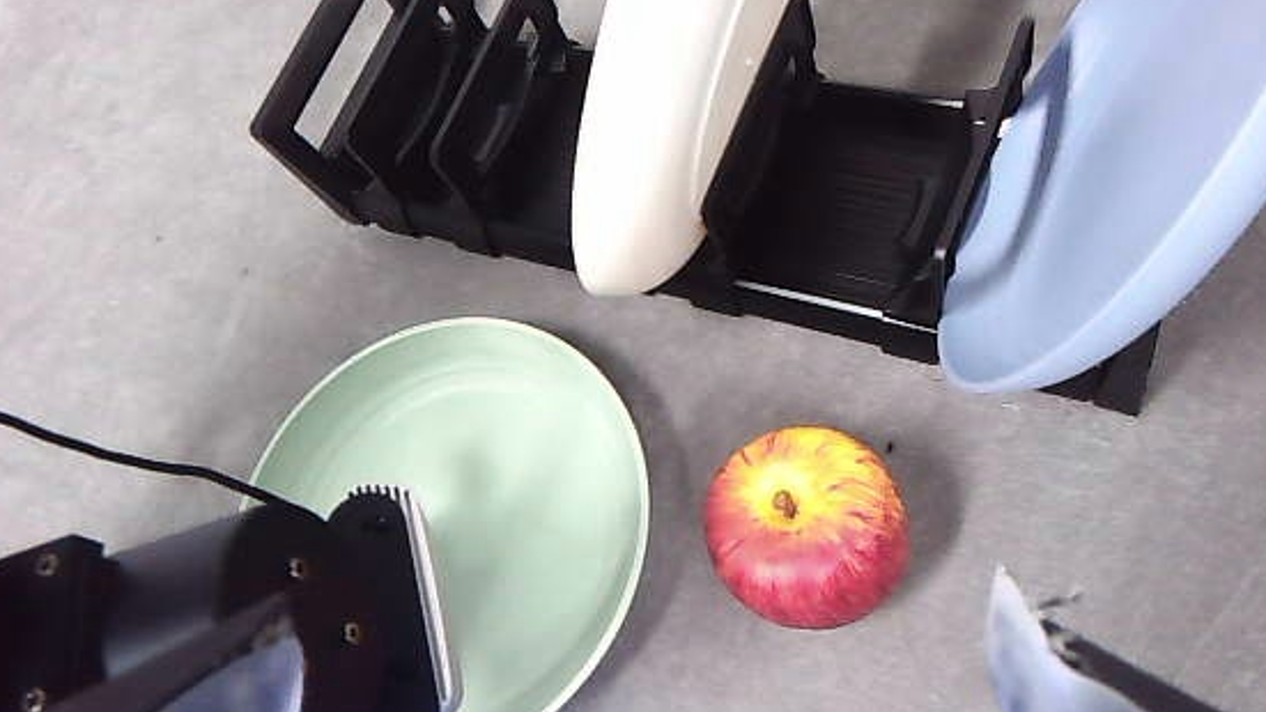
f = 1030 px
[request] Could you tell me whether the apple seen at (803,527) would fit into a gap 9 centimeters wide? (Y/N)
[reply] Y
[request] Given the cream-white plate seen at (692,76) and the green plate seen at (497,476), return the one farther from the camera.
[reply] the green plate
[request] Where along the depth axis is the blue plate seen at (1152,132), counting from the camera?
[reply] ~34.9 centimeters
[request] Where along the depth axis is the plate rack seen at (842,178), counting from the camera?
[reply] ~46.6 centimeters
